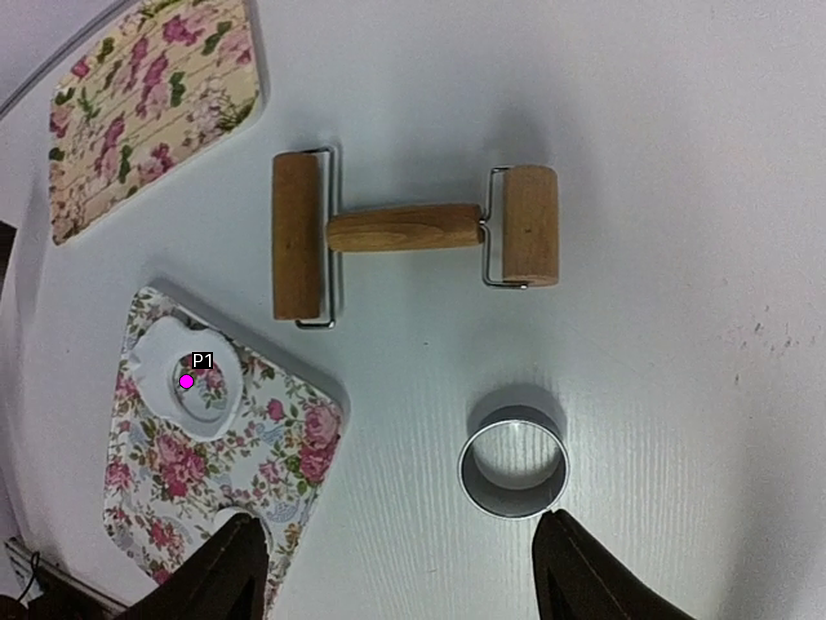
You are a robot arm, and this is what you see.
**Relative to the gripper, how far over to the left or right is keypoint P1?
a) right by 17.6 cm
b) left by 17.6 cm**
b) left by 17.6 cm

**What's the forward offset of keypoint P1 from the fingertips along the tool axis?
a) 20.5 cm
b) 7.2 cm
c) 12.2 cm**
a) 20.5 cm

